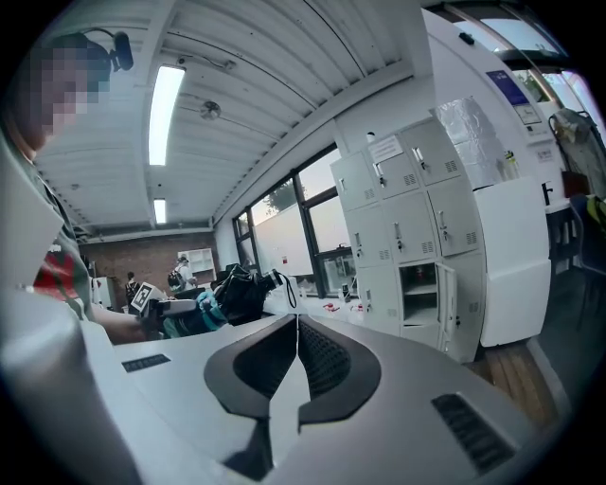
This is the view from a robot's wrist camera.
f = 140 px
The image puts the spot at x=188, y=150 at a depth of 1.5 m.
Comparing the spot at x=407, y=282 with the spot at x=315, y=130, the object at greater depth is the spot at x=315, y=130.
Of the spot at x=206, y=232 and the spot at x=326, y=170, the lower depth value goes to the spot at x=326, y=170.
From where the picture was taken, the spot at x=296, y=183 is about 2.3 m away.
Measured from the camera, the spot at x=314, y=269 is 2.2 m away.
